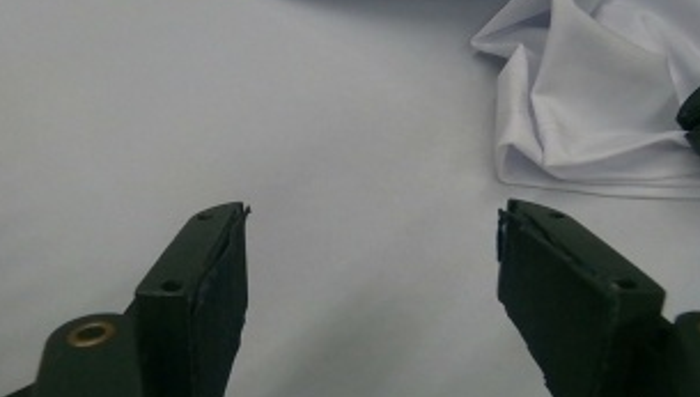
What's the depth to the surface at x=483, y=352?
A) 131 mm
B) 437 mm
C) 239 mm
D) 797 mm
A) 131 mm

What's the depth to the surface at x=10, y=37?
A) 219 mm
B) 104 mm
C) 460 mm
A) 219 mm

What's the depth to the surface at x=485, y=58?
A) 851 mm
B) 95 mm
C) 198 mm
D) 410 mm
C) 198 mm

